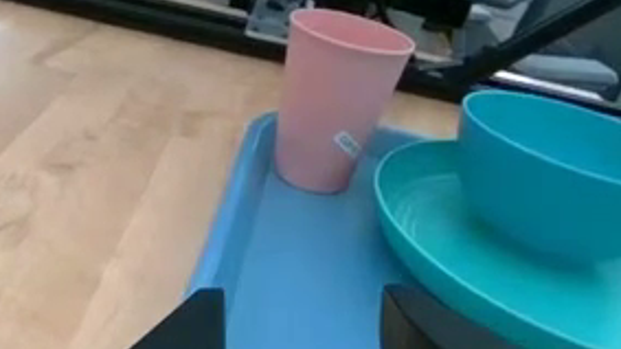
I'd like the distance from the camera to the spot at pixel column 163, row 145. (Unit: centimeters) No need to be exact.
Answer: The depth is 51 cm.
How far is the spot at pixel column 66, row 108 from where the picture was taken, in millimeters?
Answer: Depth: 521 mm.
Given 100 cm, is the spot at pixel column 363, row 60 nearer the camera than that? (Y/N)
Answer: Y
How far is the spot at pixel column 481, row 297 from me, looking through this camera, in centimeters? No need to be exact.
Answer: Somewhere near 37 cm.
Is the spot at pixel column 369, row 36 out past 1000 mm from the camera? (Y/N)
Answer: N
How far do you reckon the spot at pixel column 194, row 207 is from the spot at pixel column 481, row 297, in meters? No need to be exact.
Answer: ~0.18 m
